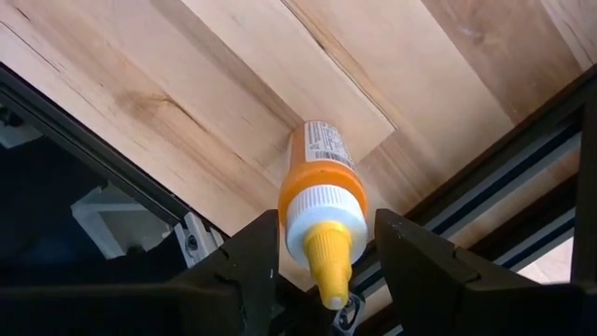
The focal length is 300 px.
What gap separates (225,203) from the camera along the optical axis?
198 mm

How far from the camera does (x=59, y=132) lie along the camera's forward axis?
0.590ft

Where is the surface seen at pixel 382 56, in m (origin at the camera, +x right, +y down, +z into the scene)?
(0.043, -0.061, 0.164)

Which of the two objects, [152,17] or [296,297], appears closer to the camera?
[152,17]

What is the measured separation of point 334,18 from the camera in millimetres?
157

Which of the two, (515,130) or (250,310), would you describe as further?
(515,130)

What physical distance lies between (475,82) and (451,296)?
0.482 ft

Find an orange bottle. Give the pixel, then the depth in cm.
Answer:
(319, 198), 9.5 cm

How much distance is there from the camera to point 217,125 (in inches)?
7.01

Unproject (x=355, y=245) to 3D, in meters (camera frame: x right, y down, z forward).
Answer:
(0.016, 0.024, 0.096)

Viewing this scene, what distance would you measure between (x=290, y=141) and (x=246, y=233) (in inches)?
3.70

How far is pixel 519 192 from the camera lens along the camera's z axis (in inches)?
7.65

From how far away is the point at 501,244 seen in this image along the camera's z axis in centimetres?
20.0

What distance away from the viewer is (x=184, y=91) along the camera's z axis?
171mm

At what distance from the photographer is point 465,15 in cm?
15.6

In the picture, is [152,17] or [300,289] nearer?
[152,17]

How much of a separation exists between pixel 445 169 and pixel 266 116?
11.6 cm

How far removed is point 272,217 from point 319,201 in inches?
0.62
